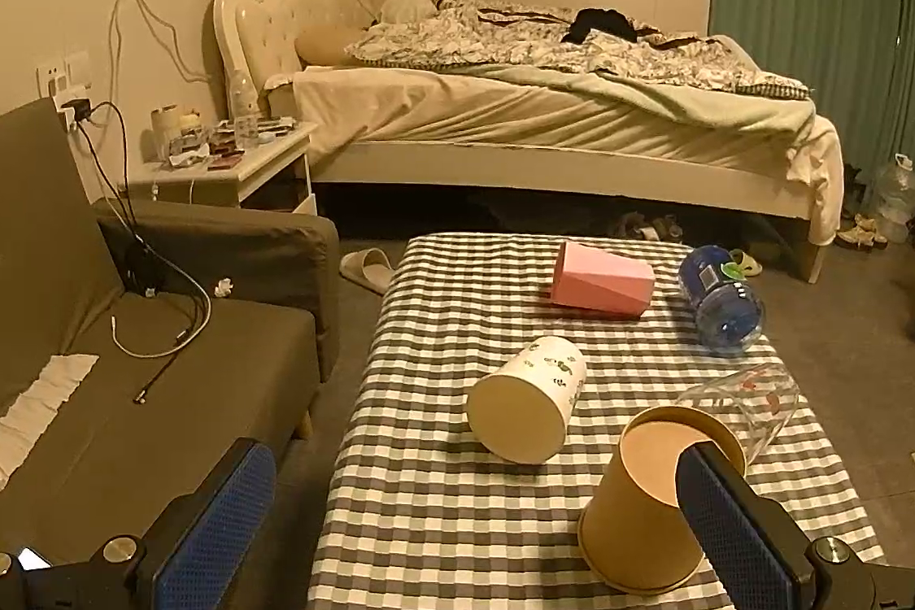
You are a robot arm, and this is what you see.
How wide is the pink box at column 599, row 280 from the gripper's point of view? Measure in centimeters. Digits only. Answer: 5.6
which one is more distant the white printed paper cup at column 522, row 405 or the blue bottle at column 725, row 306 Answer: blue bottle
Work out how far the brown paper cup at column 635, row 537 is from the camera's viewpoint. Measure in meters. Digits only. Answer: 0.233
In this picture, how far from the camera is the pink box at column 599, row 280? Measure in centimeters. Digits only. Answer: 46.3
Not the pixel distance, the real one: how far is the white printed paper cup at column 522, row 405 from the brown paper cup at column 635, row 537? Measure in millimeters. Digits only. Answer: 114
